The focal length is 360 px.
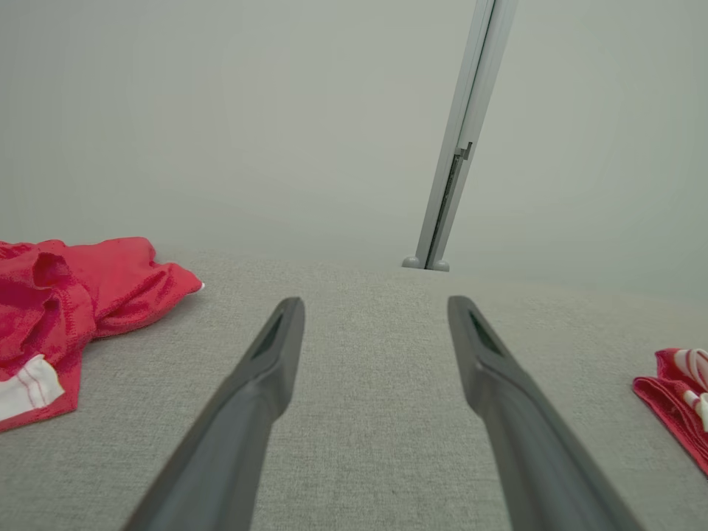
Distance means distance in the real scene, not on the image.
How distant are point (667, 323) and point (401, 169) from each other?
527mm

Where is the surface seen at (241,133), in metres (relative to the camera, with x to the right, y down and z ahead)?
(-0.214, -0.252, 0.720)

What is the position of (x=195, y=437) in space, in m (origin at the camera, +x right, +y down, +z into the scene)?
(-0.028, 0.031, 0.065)

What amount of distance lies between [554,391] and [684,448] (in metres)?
0.099

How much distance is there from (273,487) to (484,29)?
0.771 meters

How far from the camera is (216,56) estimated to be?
2.172 ft

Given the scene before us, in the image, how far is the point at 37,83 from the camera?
67.1 centimetres

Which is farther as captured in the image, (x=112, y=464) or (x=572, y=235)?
(x=572, y=235)

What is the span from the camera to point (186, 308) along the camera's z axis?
330 mm

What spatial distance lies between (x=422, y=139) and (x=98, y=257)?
23.56 inches

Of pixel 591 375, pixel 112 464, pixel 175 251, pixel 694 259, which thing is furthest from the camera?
pixel 694 259

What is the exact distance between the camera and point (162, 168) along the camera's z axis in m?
0.747

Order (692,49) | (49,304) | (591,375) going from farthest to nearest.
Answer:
(692,49) → (591,375) → (49,304)

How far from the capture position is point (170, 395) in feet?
0.786

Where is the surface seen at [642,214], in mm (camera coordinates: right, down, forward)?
(694, -124, 810)

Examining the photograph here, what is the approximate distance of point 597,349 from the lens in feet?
1.121

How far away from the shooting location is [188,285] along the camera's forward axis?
0.315 metres

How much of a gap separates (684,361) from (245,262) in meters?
0.435

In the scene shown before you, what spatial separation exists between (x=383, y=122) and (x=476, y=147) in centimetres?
20.0

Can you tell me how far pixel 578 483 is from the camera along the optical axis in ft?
0.171

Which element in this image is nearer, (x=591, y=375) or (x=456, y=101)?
(x=591, y=375)

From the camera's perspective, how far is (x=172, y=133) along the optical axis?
718 millimetres

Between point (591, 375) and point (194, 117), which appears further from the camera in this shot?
point (194, 117)
